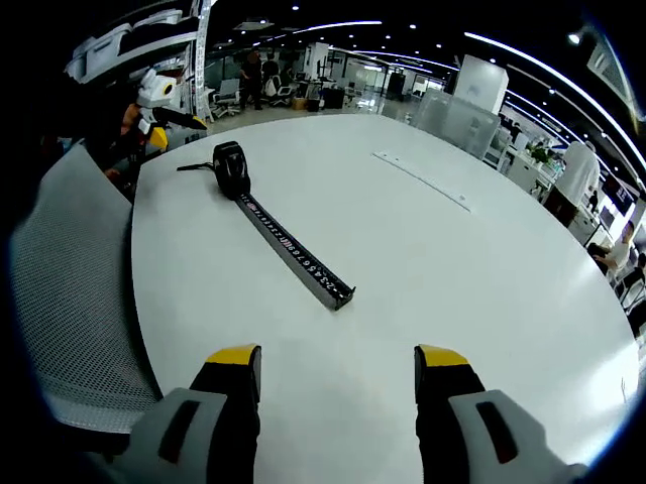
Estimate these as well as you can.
the case at pixel (230, 166) distance from lens ... 0.29 m
pixel (332, 153) distance from lens ... 0.49 m
pixel (465, 240) distance from lens ... 0.32 m
pixel (219, 211) distance from lens ... 0.30 m
pixel (204, 294) distance from lens ... 0.20 m
pixel (259, 264) distance from lens ... 0.24 m
depth at pixel (306, 112) ... 3.87 m
